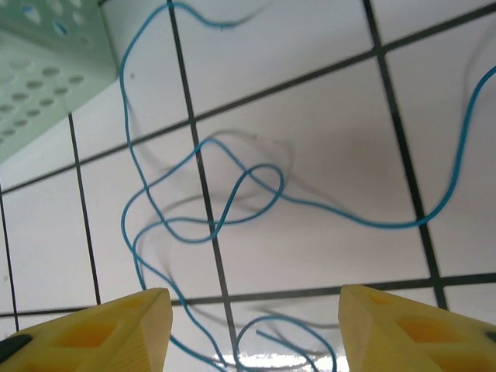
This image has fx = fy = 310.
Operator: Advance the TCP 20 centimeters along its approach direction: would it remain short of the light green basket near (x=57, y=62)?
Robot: no
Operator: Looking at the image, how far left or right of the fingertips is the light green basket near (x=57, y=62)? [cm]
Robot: 10.2 to the left
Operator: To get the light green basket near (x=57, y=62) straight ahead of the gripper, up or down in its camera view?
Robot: up
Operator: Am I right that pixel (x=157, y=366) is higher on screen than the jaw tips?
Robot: no
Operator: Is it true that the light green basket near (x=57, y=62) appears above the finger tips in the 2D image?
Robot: yes
